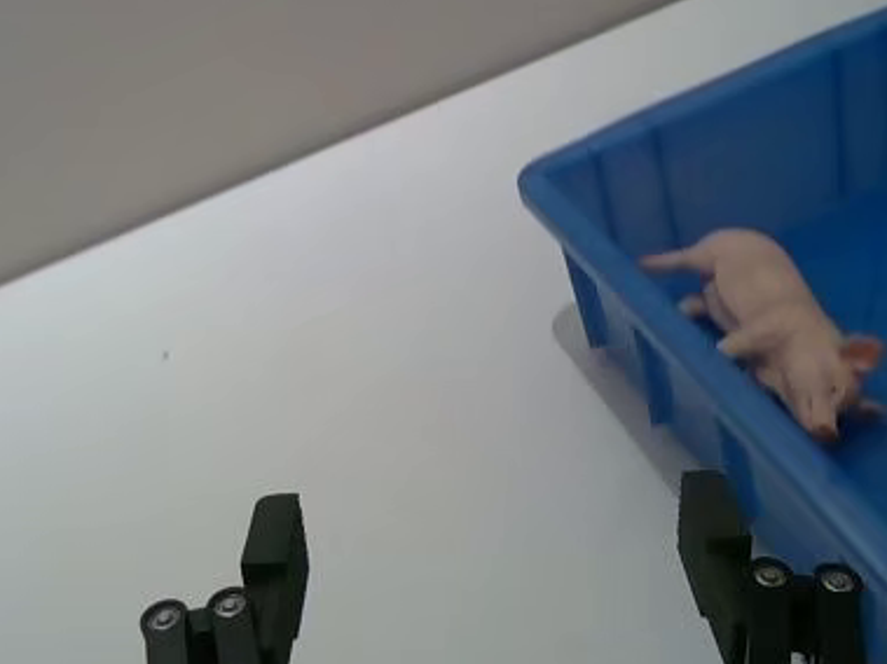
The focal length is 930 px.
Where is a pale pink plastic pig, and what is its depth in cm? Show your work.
Pixel: (757, 298)
Edges: (695, 245), (871, 413)
Size in pixels = sqrt((871 - 695)^2 + (413 - 245)^2) = 243 px
True size: about 7.3 cm
Distance from the camera = focal length * true size / size in pixels = 930 * 7.3 / 243 = 27.9 cm
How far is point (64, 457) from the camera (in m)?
0.36
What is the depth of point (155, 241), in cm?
48.0
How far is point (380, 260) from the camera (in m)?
0.42
